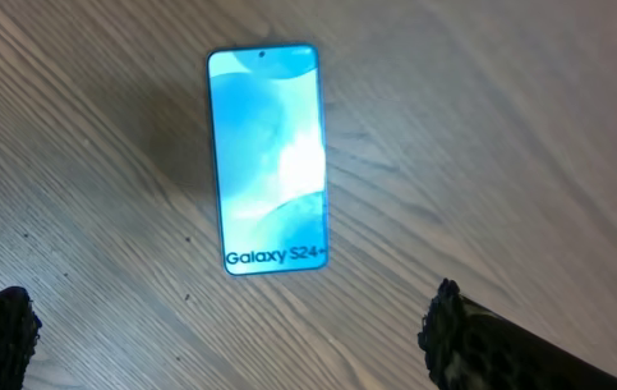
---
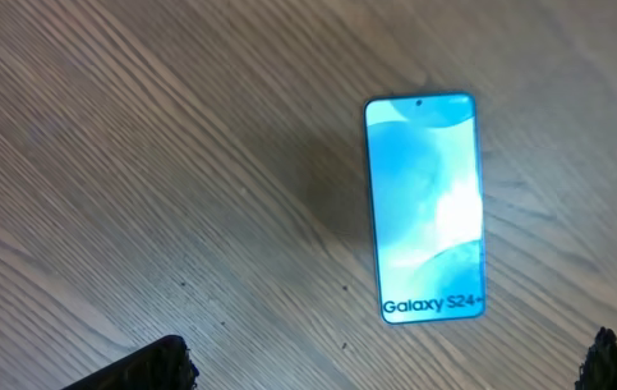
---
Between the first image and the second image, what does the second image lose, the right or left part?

Right

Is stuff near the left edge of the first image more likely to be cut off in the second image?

No

